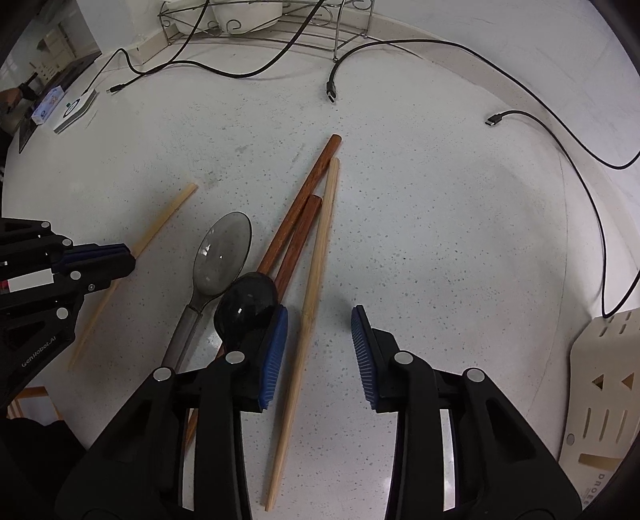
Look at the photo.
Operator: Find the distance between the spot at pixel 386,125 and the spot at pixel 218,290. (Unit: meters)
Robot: 0.168
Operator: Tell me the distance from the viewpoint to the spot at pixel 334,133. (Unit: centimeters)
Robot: 16.8
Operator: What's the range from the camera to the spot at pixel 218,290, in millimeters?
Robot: 125
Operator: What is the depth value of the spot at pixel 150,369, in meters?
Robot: 0.120
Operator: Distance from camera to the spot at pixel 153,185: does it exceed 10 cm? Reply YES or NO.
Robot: YES
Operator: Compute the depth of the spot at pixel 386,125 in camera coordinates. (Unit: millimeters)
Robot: 171
